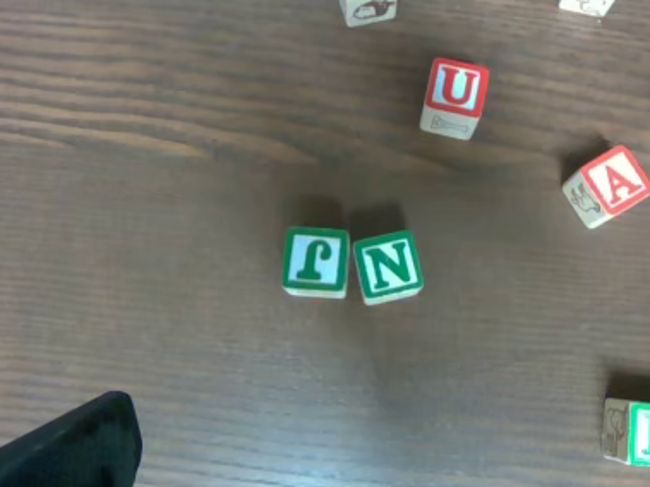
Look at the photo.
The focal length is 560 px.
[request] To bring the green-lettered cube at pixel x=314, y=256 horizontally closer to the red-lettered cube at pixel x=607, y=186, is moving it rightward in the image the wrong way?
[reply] No
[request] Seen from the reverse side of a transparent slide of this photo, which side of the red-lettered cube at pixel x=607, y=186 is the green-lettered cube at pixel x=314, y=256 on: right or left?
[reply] Right
